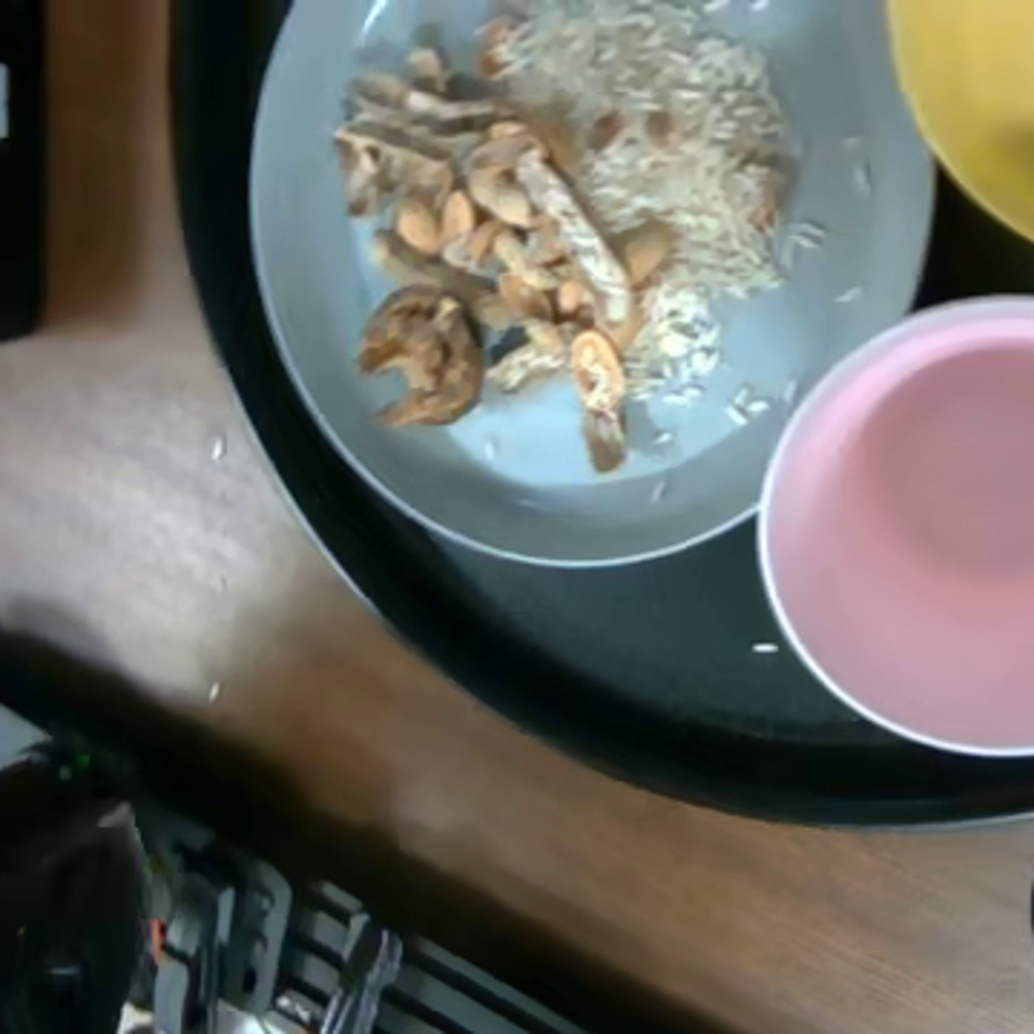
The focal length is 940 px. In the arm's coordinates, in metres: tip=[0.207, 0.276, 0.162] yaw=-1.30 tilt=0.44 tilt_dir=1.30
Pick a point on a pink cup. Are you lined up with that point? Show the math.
Pink cup: at (1012, 518)
Going straight down, the gripper lands at: (829, 528)
Offset right in the picture ≈ 0.045 m
Offset up in the picture ≈ 0.007 m
Picture right, in the arm's axes = (cos(yaw), sin(yaw)) = (cos(-1.30), sin(-1.30)) = (0.267, -0.964)
Picture up, in the arm's axes = (-sin(yaw), cos(yaw)) = (0.964, 0.267)
Move = offset right × picture right + offset up × picture up = 0.045 × (0.267, -0.964) + 0.007 × (0.964, 0.267) = (0.019, -0.042) m
Goal = tip + move = (0.207, 0.276) + (0.019, -0.042) = (0.226, 0.234) m
Distance to move = √(0.019² + (-0.042)²) = 0.046 m
Lined up (within 0.02 m)? 0.046 ≥ 0.02, so no
